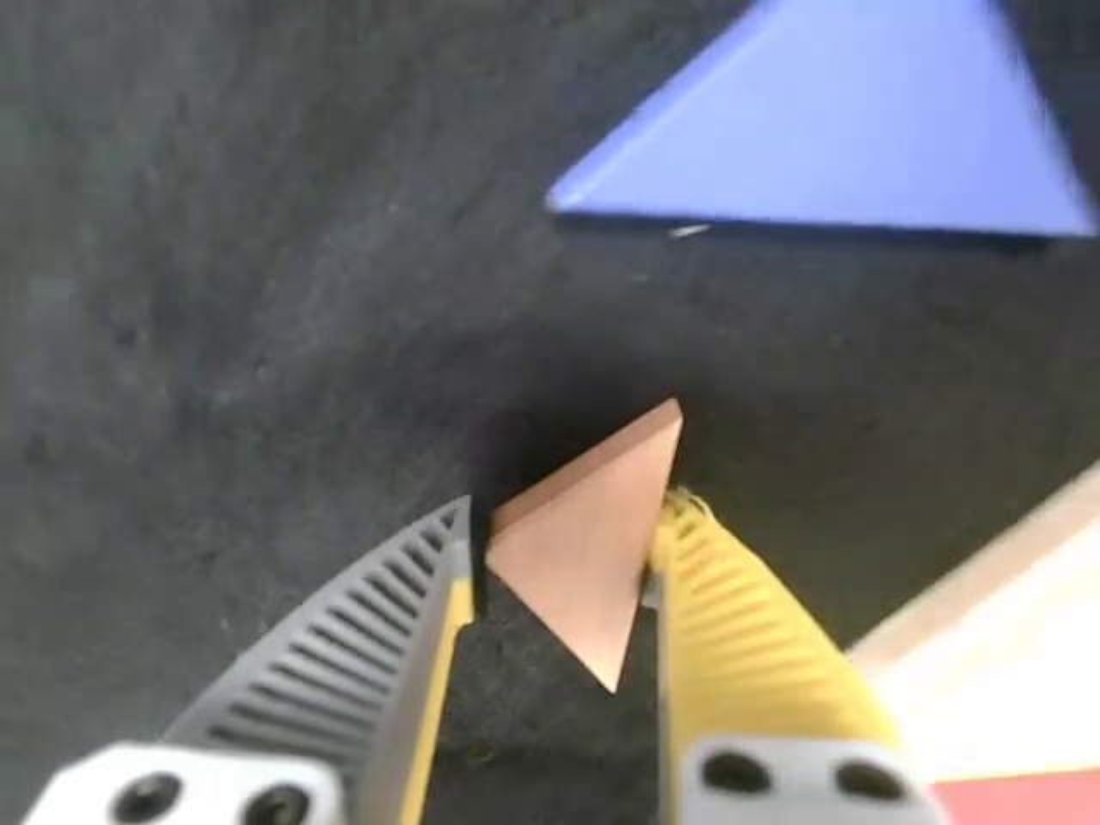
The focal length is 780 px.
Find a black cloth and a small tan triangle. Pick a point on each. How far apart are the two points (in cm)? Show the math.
Black cloth: pixel (207, 260), depth: about 10.6 cm
Small tan triangle: pixel (593, 568), depth: about 11.5 cm
Gap across the image: about 6.9 cm
Depth gap = 11.5 - 10.6 = 0.9 cm
Total distance = sqrt(gap across the image^2 + depth gap^2) = sqrt(6.9^2 + 0.9^2) = 7.0 cm
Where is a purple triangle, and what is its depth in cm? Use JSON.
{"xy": [843, 122], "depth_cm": 9.2}
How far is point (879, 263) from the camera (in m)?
0.105
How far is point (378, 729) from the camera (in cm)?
8.2
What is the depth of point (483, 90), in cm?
9.6
